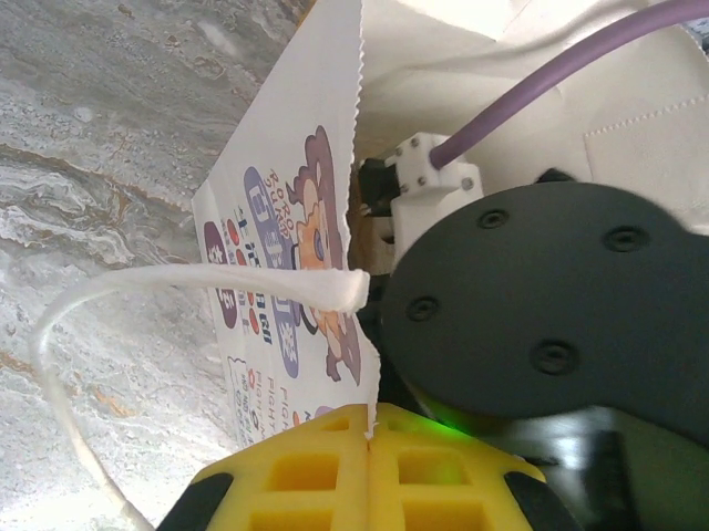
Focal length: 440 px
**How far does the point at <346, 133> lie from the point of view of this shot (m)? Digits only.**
0.084

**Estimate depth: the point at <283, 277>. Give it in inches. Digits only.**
3.5

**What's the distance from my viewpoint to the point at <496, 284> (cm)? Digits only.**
7.9

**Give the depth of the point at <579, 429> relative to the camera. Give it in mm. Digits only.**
60

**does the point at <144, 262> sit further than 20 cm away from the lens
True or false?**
true

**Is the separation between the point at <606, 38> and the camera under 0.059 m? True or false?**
false

